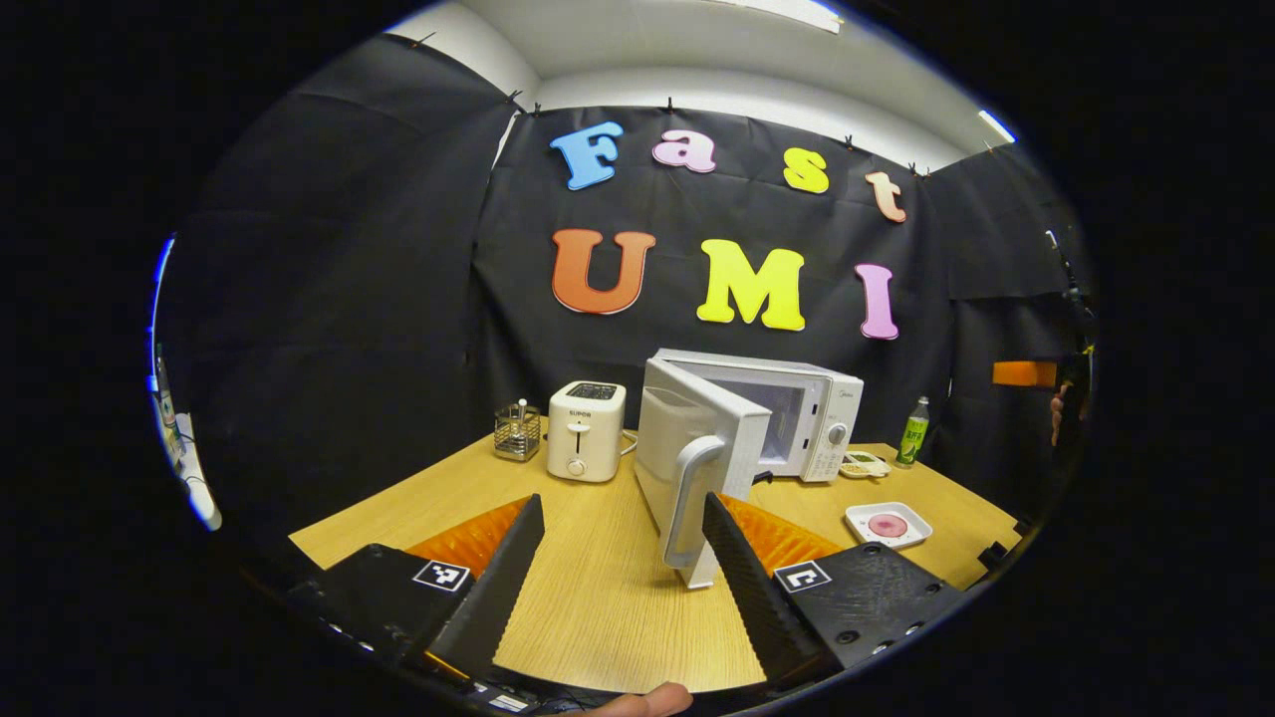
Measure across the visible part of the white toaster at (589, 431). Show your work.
Real span ≈ 11.5 cm
Opposite edges: (549, 428), (620, 434)
Apparent span = √((620 − 549)² + (434 − 428)²) = 71 px
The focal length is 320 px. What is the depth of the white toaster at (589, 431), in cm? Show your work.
Depth = focal length × real span / apparent span = 320 × 11.5 / 71 = 51.8 cm
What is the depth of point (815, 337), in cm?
85.3
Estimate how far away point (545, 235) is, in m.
0.88
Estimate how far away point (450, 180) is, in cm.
66.4
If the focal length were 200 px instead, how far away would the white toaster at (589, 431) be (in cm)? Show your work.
Depth = focal length × real span / apparent span = 200 × 11.5 / 71 = 32.4 cm
